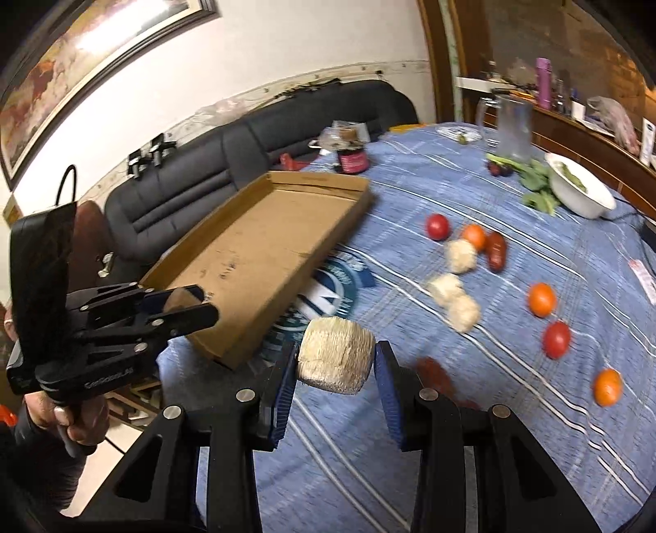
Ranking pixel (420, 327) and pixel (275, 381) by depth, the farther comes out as pixel (420, 327).
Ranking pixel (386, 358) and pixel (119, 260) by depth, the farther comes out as pixel (119, 260).
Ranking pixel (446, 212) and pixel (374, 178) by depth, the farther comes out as pixel (374, 178).
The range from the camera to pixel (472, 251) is 0.224 meters.
